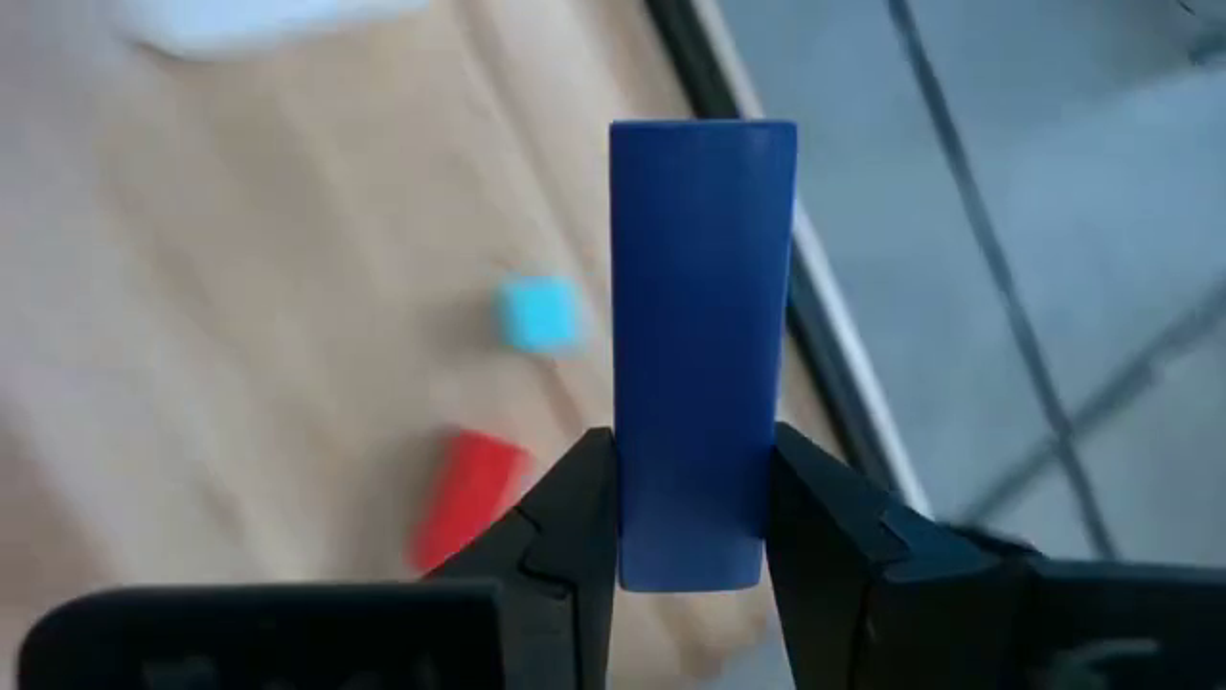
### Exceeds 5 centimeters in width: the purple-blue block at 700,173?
no

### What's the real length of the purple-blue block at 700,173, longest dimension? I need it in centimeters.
7.1

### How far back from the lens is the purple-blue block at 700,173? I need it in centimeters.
8.3

